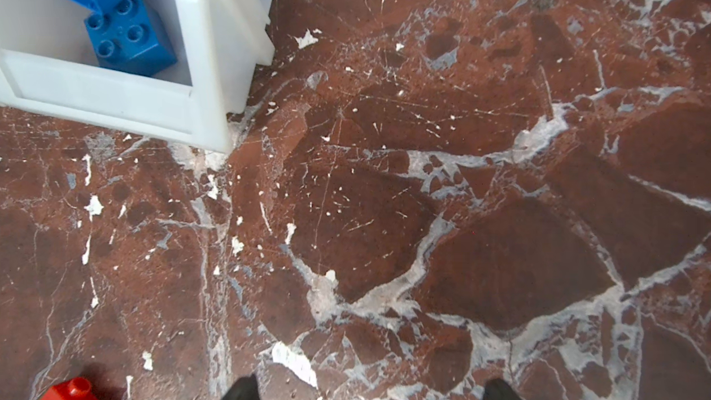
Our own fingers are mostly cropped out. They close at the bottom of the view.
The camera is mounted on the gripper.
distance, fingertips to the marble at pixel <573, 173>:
15cm
